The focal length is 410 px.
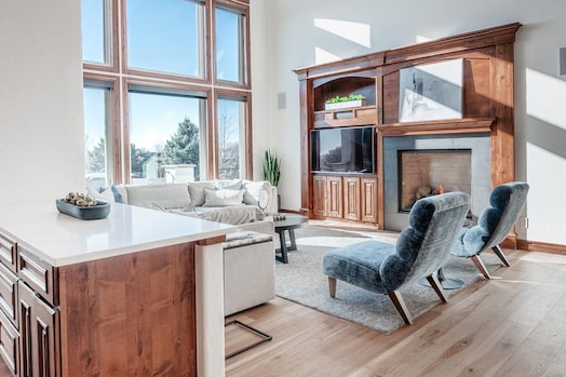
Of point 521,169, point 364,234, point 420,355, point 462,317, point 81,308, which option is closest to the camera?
point 81,308

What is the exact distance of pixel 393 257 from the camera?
2827 mm

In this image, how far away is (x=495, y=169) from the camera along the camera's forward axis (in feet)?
17.0

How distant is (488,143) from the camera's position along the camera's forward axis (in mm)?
5214

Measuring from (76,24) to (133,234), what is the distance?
2096 mm

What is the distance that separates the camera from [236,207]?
17.8 ft

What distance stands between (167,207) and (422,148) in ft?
11.9

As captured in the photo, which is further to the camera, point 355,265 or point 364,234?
point 364,234

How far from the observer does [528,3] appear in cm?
483

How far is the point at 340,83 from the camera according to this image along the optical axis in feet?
23.5

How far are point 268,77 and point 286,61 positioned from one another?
0.53 metres

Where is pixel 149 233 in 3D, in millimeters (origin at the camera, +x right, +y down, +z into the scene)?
(-580, 196, 1750)

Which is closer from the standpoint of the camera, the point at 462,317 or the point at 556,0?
the point at 462,317

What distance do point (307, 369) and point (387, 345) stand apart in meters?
0.59

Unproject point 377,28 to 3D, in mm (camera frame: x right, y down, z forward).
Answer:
(1437, -2444, 6213)

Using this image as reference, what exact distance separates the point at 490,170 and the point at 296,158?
331 cm

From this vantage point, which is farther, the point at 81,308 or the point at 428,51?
the point at 428,51

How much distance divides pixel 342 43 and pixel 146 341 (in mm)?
6015

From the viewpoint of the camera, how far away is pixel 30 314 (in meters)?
1.73

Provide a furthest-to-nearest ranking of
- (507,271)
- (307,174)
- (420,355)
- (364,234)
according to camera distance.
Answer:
(307,174)
(364,234)
(507,271)
(420,355)

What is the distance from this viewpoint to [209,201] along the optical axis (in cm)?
589

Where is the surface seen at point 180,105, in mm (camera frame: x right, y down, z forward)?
(-1738, -1415, 6793)

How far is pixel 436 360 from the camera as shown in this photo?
2421mm
